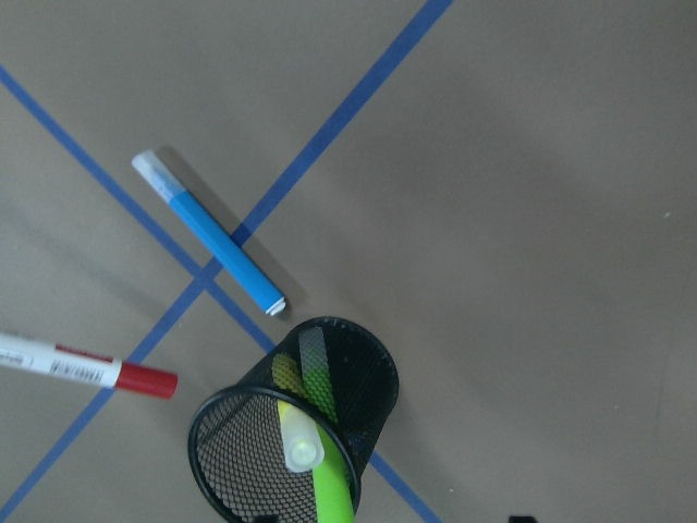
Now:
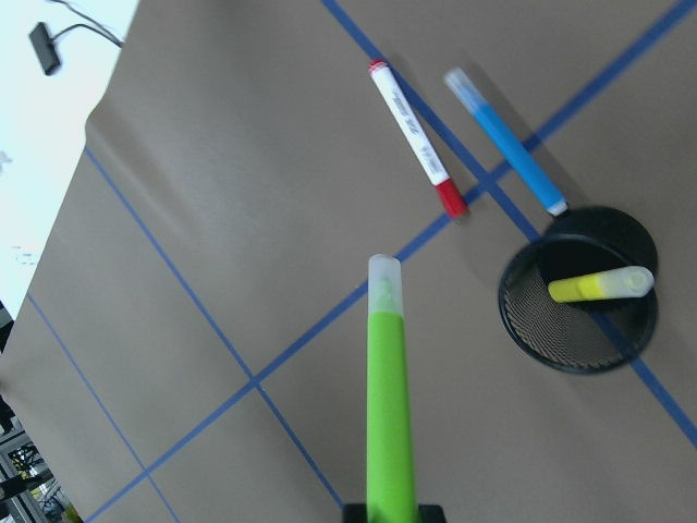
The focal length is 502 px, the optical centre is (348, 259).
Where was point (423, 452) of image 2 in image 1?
out of view
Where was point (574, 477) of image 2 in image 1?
out of view
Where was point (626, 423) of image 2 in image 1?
hidden
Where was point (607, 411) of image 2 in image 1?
hidden
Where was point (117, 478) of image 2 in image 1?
out of view
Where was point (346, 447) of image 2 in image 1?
out of view
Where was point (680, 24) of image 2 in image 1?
out of view
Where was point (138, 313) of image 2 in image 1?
out of view
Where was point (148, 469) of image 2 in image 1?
out of view
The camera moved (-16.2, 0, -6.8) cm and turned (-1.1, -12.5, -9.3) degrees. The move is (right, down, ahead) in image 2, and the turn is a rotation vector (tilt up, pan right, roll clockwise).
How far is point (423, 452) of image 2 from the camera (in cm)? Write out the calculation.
Same point in image 1: out of view, so can't triangulate
Depth by eye ≈ 51.1 cm
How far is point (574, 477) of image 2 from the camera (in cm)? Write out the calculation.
Same point in image 1: out of view, so can't triangulate
Depth by eye ≈ 42.5 cm
